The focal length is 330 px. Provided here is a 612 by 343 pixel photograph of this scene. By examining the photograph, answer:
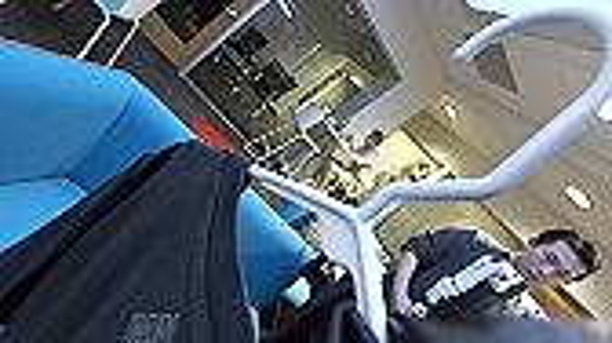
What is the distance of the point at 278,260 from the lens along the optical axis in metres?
1.237

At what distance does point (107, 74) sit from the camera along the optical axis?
82.6 centimetres

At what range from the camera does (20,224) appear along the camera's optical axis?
0.750 metres

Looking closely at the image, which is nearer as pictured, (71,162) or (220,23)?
(71,162)

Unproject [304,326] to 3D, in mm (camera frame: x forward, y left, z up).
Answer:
(1069, -8, -478)

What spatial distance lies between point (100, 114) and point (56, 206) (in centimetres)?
27.0

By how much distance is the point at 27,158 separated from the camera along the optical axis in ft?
2.491

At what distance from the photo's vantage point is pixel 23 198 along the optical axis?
79.4cm

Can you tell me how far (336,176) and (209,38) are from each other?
1.901 m

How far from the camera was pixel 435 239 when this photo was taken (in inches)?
53.53

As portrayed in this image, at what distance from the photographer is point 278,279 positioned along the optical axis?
127.2cm

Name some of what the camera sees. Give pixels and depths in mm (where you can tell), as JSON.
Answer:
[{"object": "hanger", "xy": [428, 195]}, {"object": "garment", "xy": [136, 264]}, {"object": "sofa", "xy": [63, 118], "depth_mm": 745}]

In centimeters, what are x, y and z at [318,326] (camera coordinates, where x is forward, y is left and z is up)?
(106.6, -5.6, -47.7)

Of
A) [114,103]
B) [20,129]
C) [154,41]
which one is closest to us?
[20,129]

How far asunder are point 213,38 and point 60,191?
273.1 centimetres

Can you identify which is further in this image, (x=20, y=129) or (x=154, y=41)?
(x=154, y=41)

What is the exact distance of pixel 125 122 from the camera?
90.6 cm

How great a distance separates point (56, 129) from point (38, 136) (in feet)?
0.127
